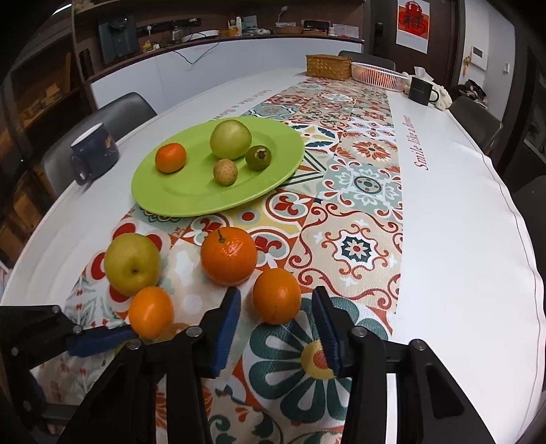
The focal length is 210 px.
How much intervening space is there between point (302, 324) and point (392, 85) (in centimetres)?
89.9

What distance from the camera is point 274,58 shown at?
1.429 m

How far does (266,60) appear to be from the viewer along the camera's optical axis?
1463 millimetres

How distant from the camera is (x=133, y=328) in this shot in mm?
110

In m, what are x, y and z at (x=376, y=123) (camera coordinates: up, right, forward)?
(0.220, 0.197, 0.338)

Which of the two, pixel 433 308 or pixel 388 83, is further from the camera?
pixel 388 83

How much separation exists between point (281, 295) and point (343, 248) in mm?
76

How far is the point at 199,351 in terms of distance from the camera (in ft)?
0.234

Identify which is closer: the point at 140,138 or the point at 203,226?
the point at 203,226

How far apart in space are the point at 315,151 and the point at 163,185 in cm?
19.6

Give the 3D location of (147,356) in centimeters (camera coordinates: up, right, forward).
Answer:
(-5.0, -5.3, 6.4)

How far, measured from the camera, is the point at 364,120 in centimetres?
34.0

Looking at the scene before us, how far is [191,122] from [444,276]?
485mm

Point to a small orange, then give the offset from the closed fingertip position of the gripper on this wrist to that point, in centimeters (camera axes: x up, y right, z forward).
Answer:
[276, 295], offset (0.2, -0.1, -1.2)

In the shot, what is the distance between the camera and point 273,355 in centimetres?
11.9

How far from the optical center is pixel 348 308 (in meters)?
0.136

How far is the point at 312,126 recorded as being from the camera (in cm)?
31.3

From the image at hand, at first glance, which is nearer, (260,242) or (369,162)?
(260,242)
